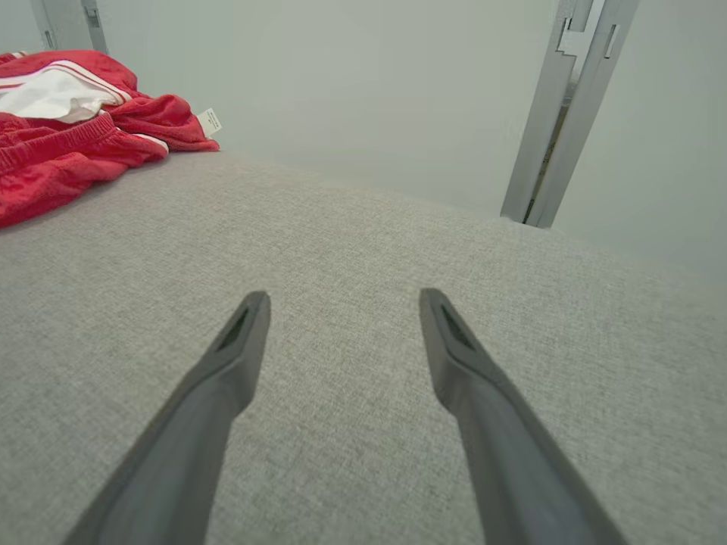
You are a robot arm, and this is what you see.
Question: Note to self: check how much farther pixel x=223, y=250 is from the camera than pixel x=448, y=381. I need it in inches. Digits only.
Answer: 5.3

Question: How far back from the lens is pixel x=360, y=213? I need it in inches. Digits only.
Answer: 11.0

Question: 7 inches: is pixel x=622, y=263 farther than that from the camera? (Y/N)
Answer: Y

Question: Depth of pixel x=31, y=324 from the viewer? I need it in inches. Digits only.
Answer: 6.4

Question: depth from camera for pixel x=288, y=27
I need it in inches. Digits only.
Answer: 24.2

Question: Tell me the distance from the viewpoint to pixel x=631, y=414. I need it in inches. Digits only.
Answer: 5.8

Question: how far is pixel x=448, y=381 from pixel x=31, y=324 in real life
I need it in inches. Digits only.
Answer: 7.7

